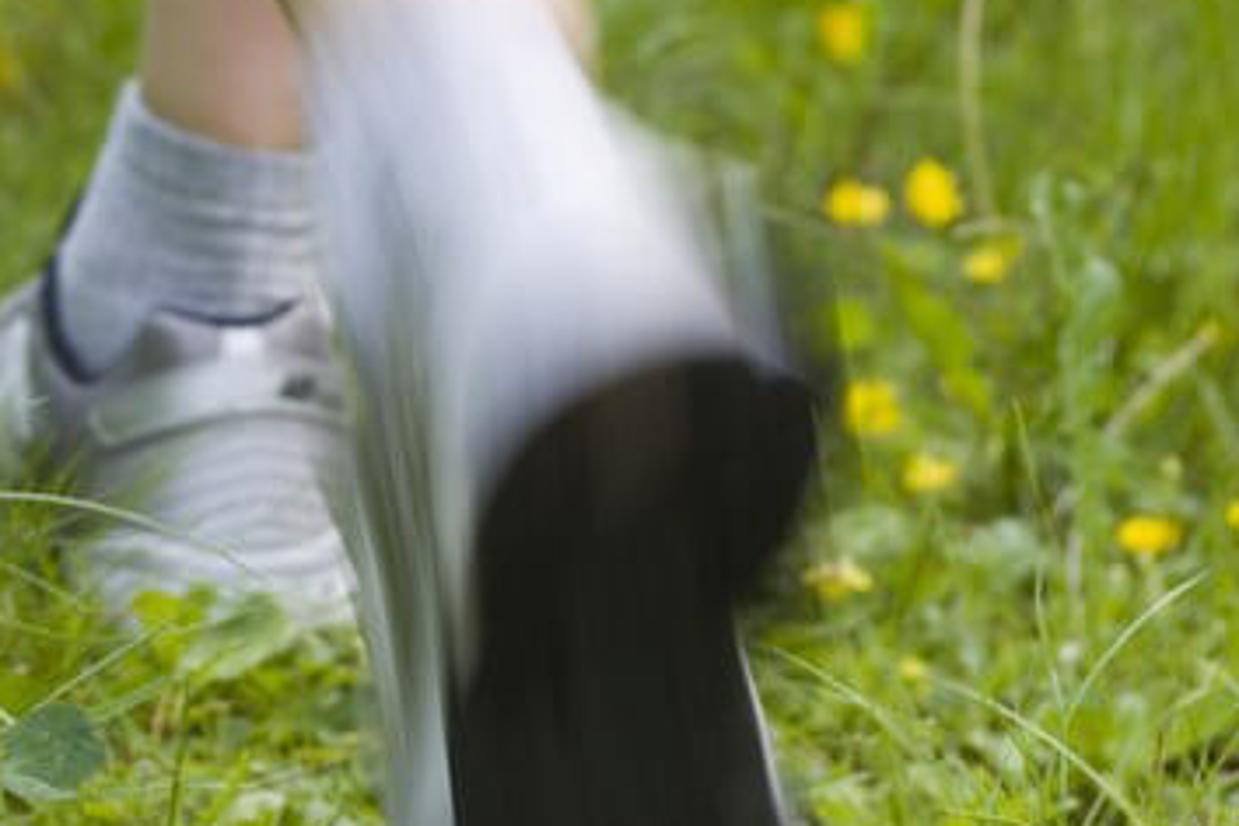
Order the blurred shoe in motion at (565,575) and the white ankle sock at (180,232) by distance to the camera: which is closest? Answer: the blurred shoe in motion
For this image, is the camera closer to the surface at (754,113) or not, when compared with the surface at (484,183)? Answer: no
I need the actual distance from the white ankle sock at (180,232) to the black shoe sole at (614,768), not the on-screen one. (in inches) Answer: about 23.6 inches
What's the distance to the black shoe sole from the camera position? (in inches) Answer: about 46.7 inches
